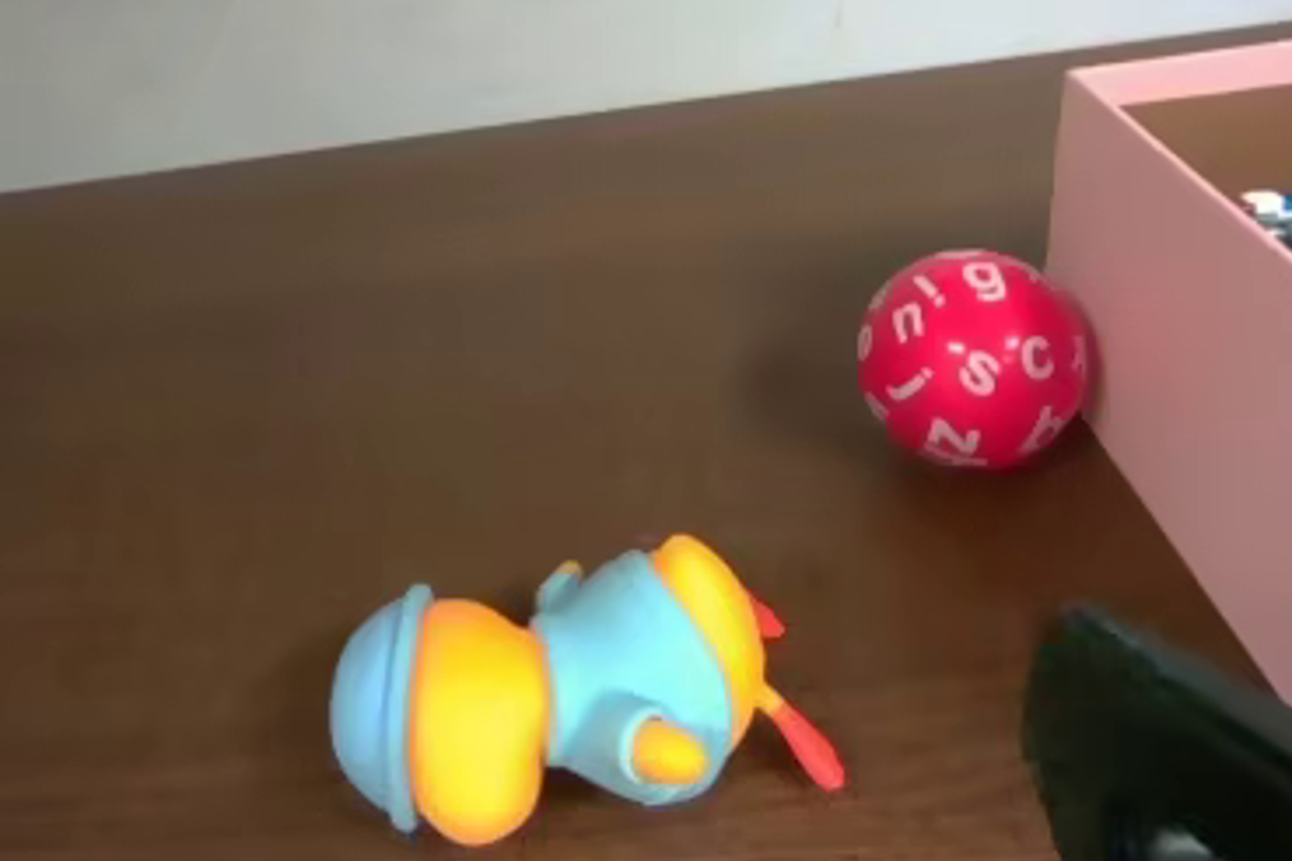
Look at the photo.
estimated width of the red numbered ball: 6.4 centimeters
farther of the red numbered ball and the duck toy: the red numbered ball
